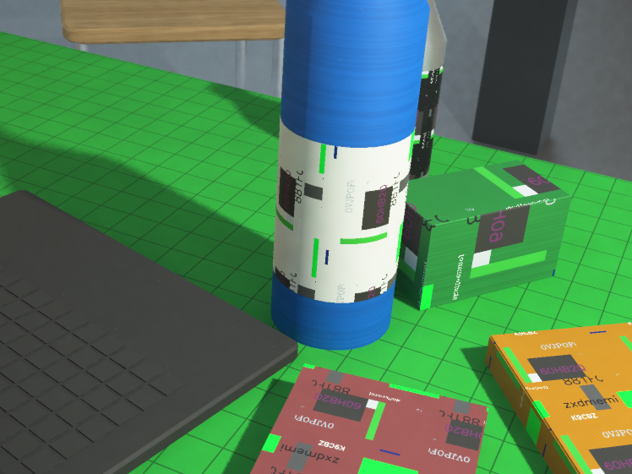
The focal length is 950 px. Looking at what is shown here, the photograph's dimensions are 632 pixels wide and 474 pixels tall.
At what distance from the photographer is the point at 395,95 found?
1.884 ft

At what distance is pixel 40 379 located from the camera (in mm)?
595

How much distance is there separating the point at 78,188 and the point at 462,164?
1.203 ft

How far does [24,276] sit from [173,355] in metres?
0.145

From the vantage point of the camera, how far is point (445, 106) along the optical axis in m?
2.732

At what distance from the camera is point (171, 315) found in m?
0.664

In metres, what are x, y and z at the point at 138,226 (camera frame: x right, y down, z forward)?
(-0.148, -0.009, 0.790)

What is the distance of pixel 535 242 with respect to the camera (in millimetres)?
733

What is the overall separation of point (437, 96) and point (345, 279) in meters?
0.269

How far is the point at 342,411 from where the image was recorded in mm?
571

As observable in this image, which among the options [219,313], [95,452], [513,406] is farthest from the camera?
[219,313]

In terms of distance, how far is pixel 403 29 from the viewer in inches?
21.81

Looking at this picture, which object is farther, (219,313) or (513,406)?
(219,313)

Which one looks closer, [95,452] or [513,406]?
[95,452]

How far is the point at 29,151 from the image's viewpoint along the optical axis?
89.6cm

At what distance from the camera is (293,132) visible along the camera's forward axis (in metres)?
0.597

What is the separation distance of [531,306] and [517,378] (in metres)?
0.123

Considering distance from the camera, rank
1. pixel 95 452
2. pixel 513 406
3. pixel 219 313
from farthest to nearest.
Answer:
pixel 219 313 → pixel 513 406 → pixel 95 452

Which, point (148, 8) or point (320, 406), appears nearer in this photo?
point (320, 406)

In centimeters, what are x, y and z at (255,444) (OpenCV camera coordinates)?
(-3.7, 12.5, 57.7)

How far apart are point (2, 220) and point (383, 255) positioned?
0.322 m

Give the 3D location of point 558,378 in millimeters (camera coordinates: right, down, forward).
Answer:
(155, 91, 614)

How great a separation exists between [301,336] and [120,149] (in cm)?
34.3
